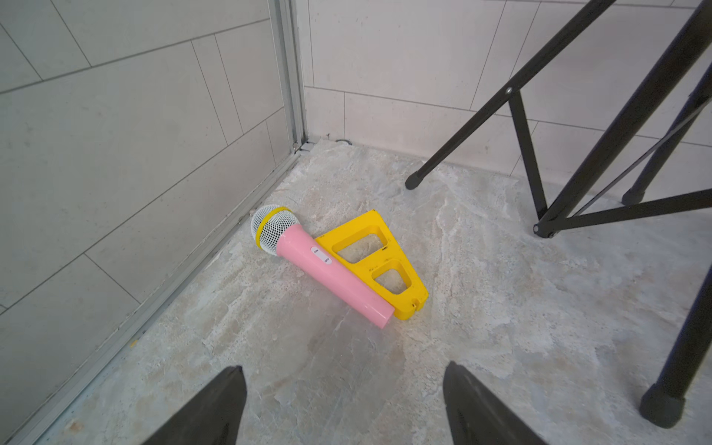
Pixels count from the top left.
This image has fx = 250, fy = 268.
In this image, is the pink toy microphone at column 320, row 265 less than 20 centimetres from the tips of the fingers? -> yep
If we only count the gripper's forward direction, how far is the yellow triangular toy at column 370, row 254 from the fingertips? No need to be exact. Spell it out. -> eighteen centimetres
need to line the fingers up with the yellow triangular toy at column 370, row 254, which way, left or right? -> right
